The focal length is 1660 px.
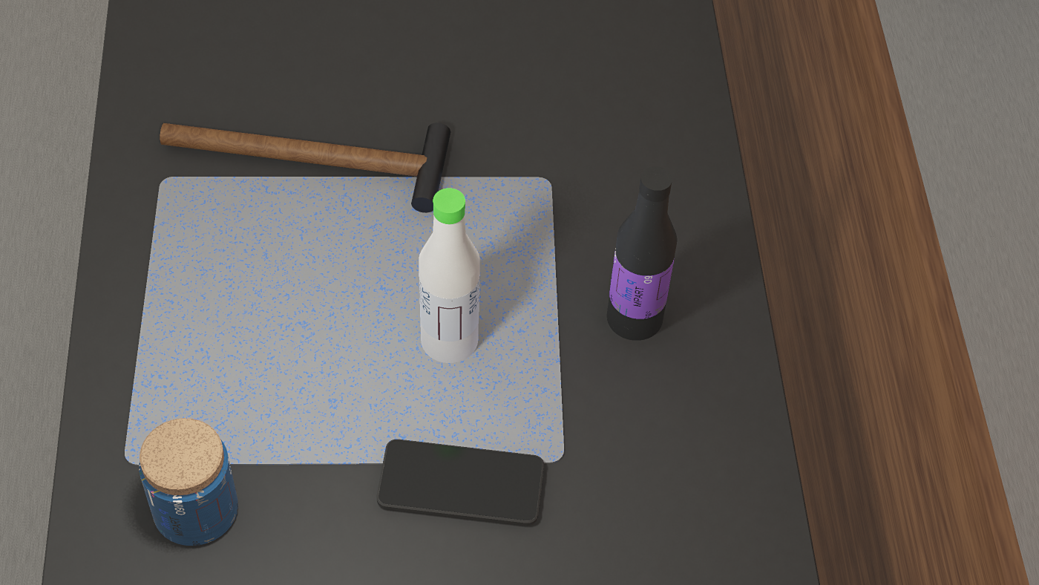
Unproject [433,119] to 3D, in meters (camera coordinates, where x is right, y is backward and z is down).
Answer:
(-0.099, -1.920, -0.200)

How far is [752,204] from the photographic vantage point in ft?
7.825

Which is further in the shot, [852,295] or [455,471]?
[852,295]

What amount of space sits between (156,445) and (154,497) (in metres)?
0.048

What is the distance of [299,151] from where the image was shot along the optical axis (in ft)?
6.080

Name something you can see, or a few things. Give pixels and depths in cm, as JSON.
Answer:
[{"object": "jar", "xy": [188, 482], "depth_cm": 150.5}, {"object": "hammer", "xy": [327, 154], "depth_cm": 185.1}]

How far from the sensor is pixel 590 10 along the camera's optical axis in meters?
2.032

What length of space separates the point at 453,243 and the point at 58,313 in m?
1.249

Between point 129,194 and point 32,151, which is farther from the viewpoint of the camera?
point 32,151

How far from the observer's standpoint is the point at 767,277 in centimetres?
230.5

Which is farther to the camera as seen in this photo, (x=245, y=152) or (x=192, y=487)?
(x=245, y=152)

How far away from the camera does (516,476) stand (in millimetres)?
1636

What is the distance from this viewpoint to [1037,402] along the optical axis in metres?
2.595

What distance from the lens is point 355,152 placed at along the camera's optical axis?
1.851 m

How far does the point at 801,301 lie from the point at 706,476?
1.682 feet

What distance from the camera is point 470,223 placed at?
1.830 metres

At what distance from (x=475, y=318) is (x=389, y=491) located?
0.196 meters

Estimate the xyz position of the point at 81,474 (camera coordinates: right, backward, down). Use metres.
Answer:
(-0.432, -1.634, 0.179)
